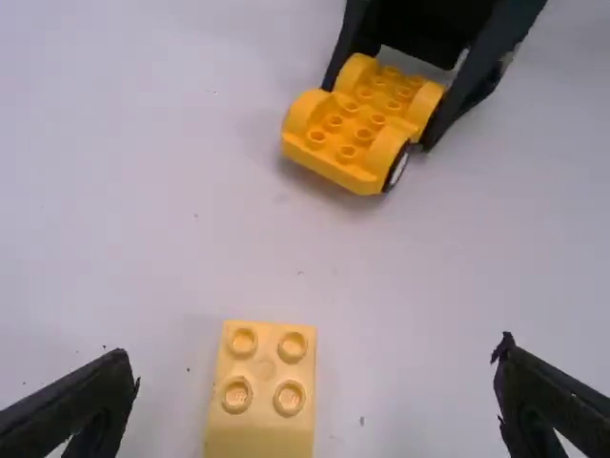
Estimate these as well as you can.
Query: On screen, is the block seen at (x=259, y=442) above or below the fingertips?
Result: below
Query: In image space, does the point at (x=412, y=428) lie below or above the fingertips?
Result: below
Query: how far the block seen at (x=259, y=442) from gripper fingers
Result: approximately 0.033 metres
